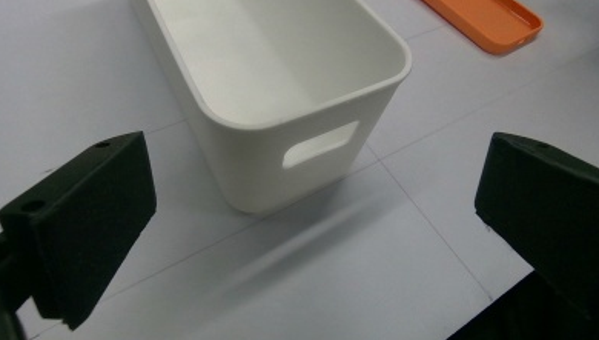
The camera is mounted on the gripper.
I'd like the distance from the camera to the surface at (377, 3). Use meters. about 0.329 m
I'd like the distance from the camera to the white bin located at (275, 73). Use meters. about 0.261 m
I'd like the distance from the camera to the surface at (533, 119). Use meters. about 0.270 m
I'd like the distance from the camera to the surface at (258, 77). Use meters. about 0.258 m
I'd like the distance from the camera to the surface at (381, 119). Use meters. about 0.252 m
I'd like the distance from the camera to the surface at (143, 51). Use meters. about 0.262 m
